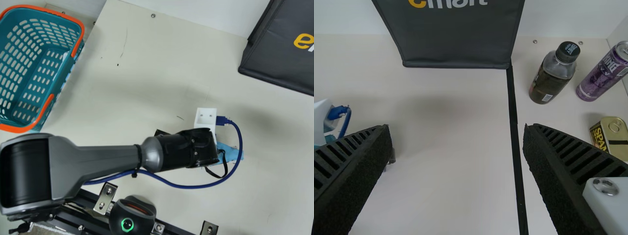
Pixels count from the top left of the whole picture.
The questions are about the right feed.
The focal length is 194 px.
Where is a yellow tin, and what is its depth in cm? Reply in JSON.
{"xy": [613, 134], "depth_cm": 41.6}
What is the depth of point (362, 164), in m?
0.08
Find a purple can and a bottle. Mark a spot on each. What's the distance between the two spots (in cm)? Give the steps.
Purple can: pixel (606, 71), depth: about 40.6 cm
Bottle: pixel (553, 76), depth: about 39.4 cm
Offset across the image: about 12.0 cm
Depth offset = 40.6 - 39.4 = 1.2 cm
Straight-line distance = sqrt(offset across the image^2 + depth offset^2) = sqrt(12.0^2 + 1.2^2) = 12.1 cm
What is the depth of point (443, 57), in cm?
51.2
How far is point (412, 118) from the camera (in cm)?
47.6
